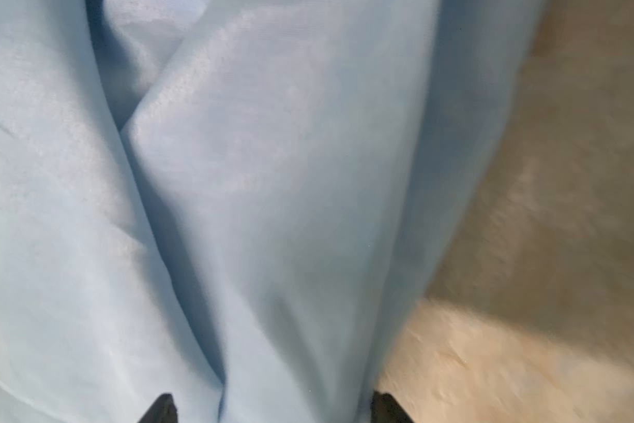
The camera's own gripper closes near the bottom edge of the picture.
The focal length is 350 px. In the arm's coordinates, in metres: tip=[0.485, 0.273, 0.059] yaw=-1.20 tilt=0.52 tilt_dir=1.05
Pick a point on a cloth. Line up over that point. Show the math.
Cloth: at (208, 96)
Spot straight below the gripper: (300, 354)
Error right in the picture ≈ -0.028 m
Error up in the picture ≈ 0.086 m
Picture right, in the arm's axes = (cos(yaw), sin(yaw)) = (cos(-1.20), sin(-1.20)) = (0.362, -0.932)
Picture up, in the arm's axes = (-sin(yaw), cos(yaw)) = (0.932, 0.362)
Move = error right · picture right + error up · picture up = -0.028 · (0.362, -0.932) + 0.086 · (0.932, 0.362) = (0.070, 0.057) m
Goal = tip + move = (0.485, 0.273) + (0.070, 0.057) = (0.555, 0.330) m
Length of the move = √(0.070² + 0.057²) = 0.090 m
Lined up to begin with (within 0.02 m)? 0.090 ≥ 0.02, so no
